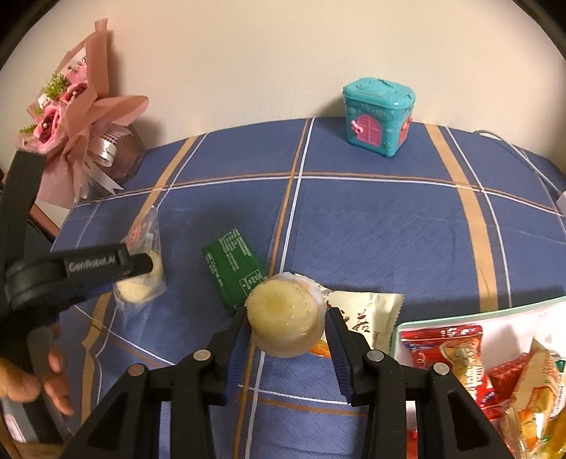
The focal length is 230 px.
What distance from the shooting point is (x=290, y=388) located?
0.14 metres

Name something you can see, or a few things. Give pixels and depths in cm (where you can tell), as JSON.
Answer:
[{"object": "pink wrapped flower bouquet", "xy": [71, 122]}, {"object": "green snack packet", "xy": [237, 273], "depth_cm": 18.0}, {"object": "teal toy house box", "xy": [376, 114], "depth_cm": 22.1}, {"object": "tray", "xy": [486, 317]}]

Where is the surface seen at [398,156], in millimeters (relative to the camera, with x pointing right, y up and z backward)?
(149, 98, -257)

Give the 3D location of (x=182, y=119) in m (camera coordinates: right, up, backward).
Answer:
(-0.198, 0.223, -0.381)

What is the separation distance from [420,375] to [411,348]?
0.08m

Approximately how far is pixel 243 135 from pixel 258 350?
1.056 feet

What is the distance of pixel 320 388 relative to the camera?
0.14 meters

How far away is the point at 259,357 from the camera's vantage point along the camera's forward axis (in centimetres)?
15.9

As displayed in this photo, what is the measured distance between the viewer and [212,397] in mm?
56

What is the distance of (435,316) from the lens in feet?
0.47

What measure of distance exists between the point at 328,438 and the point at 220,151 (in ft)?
1.25

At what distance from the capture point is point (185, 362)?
0.210ft

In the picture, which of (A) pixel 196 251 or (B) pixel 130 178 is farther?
(B) pixel 130 178

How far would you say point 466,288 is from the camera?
0.487 feet

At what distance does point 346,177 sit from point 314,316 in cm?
18.6

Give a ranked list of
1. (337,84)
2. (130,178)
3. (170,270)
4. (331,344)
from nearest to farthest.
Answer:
(331,344) < (170,270) < (337,84) < (130,178)

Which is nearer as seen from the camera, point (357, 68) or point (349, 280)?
point (349, 280)

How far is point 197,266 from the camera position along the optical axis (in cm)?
22.1
